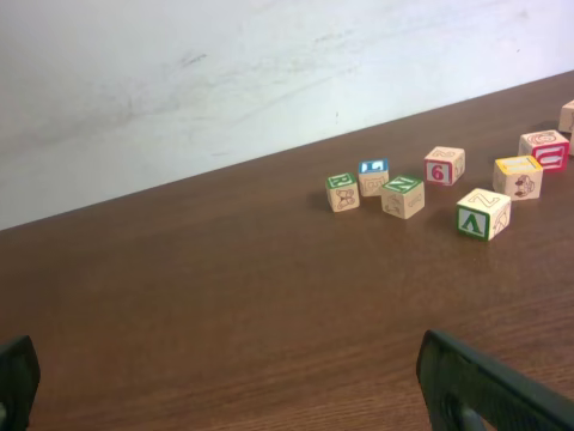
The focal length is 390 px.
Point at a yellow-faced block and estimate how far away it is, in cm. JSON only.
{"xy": [517, 178], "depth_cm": 35.3}
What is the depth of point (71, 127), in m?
0.592
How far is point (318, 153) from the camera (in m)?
0.577
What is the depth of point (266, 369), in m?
0.289
